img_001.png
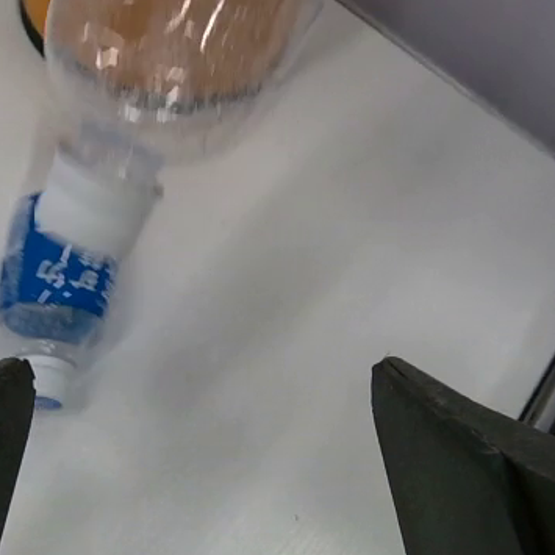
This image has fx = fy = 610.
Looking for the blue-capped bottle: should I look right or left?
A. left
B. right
A
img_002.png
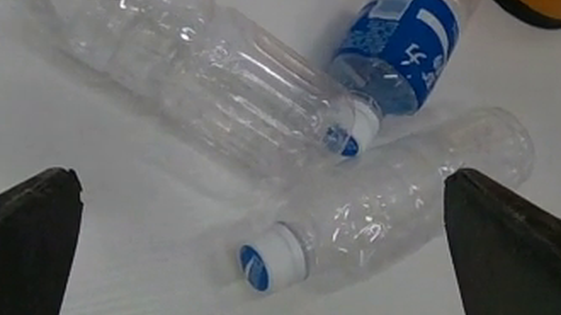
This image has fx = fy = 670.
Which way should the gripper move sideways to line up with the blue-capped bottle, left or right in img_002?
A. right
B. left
A
